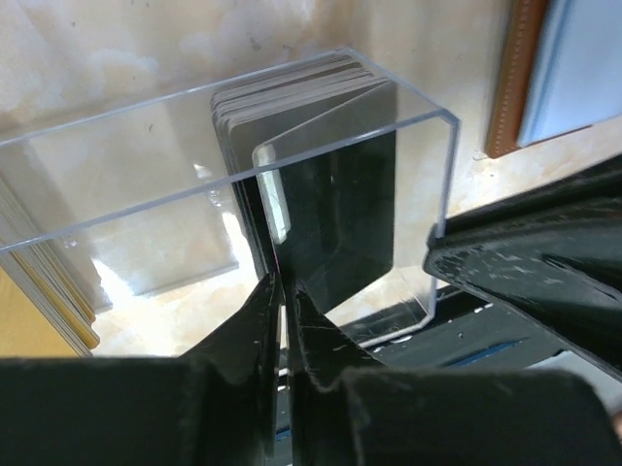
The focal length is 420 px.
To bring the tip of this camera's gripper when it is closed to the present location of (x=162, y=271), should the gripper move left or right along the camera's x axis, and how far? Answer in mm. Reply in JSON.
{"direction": "left", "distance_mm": 59}

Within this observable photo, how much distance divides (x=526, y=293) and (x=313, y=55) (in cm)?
10.7

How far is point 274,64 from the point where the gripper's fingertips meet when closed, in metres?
0.08

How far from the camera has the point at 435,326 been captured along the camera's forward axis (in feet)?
0.99

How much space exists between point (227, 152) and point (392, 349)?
21.7cm

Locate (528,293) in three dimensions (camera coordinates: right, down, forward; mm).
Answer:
(65, 18, 131)

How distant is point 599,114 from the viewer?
210mm

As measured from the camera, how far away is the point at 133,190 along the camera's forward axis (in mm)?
162

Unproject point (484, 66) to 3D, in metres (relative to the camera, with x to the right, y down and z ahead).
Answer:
(0.073, -0.070, 0.181)

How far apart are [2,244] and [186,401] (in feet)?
0.43

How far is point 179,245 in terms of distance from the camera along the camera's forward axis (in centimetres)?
18.5

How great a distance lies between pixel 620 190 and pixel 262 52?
0.12 metres

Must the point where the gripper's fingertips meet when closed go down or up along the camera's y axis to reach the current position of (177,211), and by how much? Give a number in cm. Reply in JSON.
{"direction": "up", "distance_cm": 2.9}

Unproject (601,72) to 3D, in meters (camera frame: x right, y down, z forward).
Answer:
(0.127, -0.071, 0.193)

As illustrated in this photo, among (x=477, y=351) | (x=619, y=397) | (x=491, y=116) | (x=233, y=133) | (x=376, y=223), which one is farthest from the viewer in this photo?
(x=619, y=397)

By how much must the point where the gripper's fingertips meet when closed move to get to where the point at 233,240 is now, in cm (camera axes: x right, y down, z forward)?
(-2.5, -1.6, 4.5)

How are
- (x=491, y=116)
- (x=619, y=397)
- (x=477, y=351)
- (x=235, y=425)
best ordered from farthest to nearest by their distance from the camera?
(x=619, y=397)
(x=477, y=351)
(x=491, y=116)
(x=235, y=425)

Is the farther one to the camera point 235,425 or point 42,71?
point 42,71

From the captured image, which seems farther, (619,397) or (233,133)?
(619,397)

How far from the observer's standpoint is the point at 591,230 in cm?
10.8

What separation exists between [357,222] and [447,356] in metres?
0.22

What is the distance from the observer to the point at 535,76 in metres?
0.18

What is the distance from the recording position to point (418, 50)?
0.547ft

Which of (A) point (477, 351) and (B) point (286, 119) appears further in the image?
(A) point (477, 351)

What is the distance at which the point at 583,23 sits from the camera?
0.566ft

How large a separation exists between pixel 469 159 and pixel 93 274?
186 millimetres

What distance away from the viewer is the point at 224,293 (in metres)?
0.21
